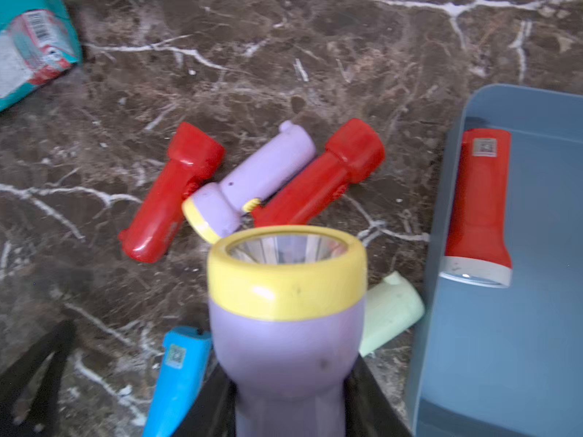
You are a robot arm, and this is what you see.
What distance separates pixel column 248, row 18 from the camera? Answer in centimeters.
I'd say 26.6 cm.

How far is pixel column 247, row 133 from me, looking through this camera? Answer in centimeters.
It's about 25.0 cm away.

I want to know how far pixel column 48, row 126 is from the camera. Answer in centimeters.
Depth: 27.5 cm.

Based on this photo, what's the distance between pixel column 248, row 18 and pixel column 394, row 256? Answer in centimeters.
I'd say 27.8 cm.

How far away from the viewer does pixel column 250, row 161 sit? Answer in centimeters.
The camera is 21.0 cm from pixel column 250, row 161.

what is distance of pixel column 394, row 256 to the camera
Answer in centimeters.
22.2 cm from the camera.

Please tell me the depth of pixel column 313, row 15 as seen from the camera. Answer in centimeters.
25.9 cm.

Give me the direct distance from pixel column 247, row 133 to pixel column 48, row 126. Answer in centimeters.
Close to 23.1 cm.

